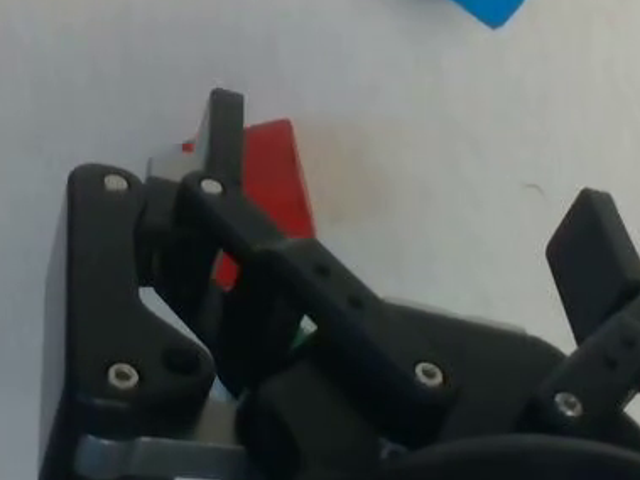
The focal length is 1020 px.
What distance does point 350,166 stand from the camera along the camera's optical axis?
463 millimetres

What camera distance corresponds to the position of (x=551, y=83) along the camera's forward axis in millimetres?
450

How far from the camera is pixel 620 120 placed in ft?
1.52

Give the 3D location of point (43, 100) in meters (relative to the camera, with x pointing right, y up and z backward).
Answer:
(-0.115, 0.058, -0.429)

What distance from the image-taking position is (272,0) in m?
0.41

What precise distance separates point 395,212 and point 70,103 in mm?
155

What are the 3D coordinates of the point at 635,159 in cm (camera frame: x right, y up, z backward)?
(14.3, 3.6, -47.9)

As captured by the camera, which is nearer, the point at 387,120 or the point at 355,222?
the point at 387,120

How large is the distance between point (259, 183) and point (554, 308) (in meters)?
0.19

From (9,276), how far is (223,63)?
0.15 meters

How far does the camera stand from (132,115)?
437 millimetres

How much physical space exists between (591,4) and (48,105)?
22.6 centimetres

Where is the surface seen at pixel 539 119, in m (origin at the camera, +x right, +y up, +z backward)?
(0.096, 0.052, -0.460)

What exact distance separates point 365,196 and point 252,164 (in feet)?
0.24

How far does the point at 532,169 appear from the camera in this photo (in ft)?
1.56

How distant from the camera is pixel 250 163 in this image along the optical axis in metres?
0.42

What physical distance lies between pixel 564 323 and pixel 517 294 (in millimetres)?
35

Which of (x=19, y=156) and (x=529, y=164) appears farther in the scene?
(x=529, y=164)

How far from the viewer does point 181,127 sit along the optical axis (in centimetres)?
44.2

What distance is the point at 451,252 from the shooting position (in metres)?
0.50
